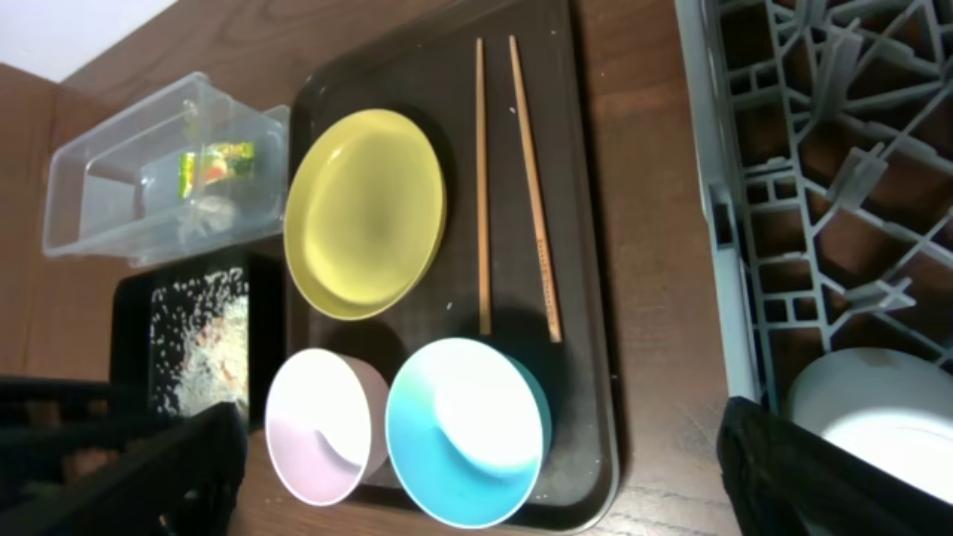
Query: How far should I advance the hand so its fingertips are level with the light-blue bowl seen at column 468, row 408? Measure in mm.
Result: 211 millimeters
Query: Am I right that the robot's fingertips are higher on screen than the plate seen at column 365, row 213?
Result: no
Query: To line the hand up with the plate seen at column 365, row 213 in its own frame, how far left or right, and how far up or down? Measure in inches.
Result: 3.9 inches left, 2.7 inches down
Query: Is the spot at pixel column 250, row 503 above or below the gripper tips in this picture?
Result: below
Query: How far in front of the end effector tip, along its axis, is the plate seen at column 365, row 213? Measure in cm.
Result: 34.5 centimeters
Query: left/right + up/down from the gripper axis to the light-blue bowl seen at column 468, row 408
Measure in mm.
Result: 4 millimeters left, 175 millimeters down
